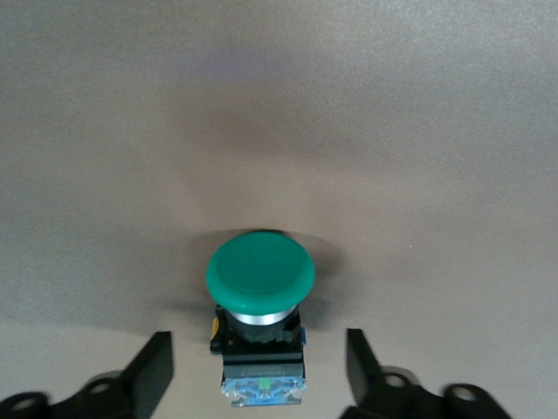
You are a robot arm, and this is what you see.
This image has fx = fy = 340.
Give the 3D distance separating the spot at pixel (152, 305) and the green button at pixel (261, 278). A rough figure will do. Tell me briefly.
Answer: 7 cm or so.
Determine whether the spot at pixel (470, 327) or the spot at pixel (432, 47) is closer to the camera. Tell me briefly.
Answer: Going with the spot at pixel (432, 47).
Now find how far the spot at pixel (404, 287) is from the spot at pixel (521, 37). A rough figure will do. Answer in a sentence.
Answer: I get 10 cm.
Calculate the distance from the spot at pixel (461, 380) to the spot at pixel (531, 58). A rough figure will do. Tell me briefly.
Answer: About 18 cm, straight-line.
is the green button at pixel (261, 278) further away than 5.8 cm from cam
Answer: yes
